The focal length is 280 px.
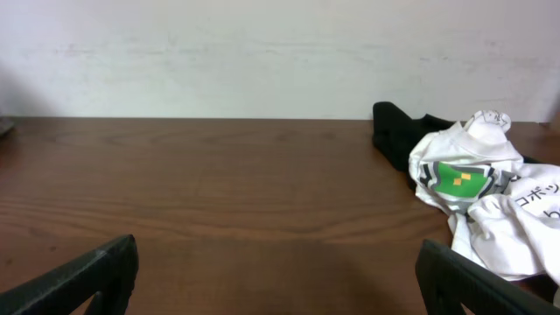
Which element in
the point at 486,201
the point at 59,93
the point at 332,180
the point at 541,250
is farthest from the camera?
the point at 59,93

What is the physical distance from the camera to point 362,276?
0.28 metres

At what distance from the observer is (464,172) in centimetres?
33.7

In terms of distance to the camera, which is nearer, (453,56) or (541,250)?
(541,250)

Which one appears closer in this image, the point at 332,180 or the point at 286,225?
the point at 286,225

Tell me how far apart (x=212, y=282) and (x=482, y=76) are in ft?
2.04

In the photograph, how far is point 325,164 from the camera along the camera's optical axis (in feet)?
1.51

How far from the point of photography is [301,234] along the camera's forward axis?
331 millimetres

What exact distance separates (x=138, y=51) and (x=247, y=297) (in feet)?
1.68

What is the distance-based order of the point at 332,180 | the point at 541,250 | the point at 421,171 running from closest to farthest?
the point at 541,250, the point at 421,171, the point at 332,180

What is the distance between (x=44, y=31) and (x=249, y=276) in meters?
0.62

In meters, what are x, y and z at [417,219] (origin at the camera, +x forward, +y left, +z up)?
(0.352, -0.175, -0.078)

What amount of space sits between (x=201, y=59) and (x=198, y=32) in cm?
4.9

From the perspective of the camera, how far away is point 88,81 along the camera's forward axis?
1.955 feet

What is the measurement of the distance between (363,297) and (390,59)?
0.45 m

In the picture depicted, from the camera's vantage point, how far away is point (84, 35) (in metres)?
0.55

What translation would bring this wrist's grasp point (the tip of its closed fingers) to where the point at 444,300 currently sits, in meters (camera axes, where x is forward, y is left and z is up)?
(-0.012, -0.049, -0.008)

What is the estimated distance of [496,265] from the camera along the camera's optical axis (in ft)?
0.87

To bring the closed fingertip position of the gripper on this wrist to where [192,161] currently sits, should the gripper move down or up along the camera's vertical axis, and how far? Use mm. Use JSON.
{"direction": "up", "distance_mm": 26}

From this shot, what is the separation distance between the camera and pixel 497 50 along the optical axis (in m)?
0.54

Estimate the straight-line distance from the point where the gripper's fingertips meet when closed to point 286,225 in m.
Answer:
0.26

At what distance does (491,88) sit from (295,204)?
50.1 cm

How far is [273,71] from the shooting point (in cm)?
56.8

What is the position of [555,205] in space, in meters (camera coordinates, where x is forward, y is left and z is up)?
(0.294, -0.289, -0.051)

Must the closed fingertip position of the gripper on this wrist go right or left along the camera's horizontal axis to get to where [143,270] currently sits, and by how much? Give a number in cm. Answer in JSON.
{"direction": "left", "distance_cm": 13.7}

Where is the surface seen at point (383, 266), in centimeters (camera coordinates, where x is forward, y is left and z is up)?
(29.2, -11.0, -11.4)

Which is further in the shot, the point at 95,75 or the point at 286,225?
the point at 95,75
